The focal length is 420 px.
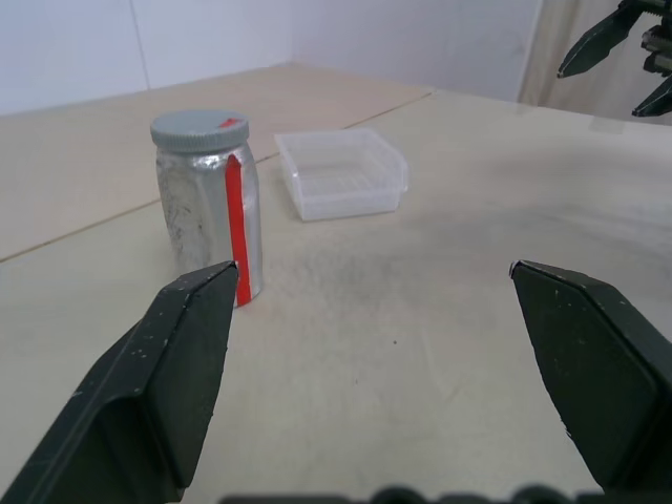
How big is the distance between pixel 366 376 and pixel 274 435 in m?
0.057

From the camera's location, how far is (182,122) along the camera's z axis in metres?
0.220

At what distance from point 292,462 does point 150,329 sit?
5.47 inches

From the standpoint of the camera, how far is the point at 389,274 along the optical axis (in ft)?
0.976

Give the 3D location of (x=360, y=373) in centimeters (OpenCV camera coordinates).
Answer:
(1.1, 6.6, 22.3)

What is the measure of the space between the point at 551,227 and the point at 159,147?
0.315m

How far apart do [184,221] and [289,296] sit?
0.275ft

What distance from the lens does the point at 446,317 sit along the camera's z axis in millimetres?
260

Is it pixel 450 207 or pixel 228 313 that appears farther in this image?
pixel 450 207

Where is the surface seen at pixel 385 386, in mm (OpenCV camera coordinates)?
(24, 71, 215)

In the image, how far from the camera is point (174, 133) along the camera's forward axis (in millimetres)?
205

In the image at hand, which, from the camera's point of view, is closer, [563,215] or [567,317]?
[567,317]

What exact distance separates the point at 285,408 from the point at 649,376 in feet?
0.561

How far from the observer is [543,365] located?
8.9 centimetres

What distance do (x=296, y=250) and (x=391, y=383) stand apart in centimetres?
14.1

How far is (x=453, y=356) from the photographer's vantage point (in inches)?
9.22

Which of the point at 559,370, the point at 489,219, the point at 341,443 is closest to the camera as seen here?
the point at 559,370

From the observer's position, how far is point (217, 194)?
0.733ft

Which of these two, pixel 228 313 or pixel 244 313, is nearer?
pixel 228 313

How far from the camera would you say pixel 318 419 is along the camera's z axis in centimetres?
19.8

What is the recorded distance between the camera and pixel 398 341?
0.796 feet

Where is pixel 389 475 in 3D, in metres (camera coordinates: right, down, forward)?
(0.021, 0.096, 0.175)

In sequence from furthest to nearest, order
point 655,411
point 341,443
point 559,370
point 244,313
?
1. point 244,313
2. point 341,443
3. point 559,370
4. point 655,411
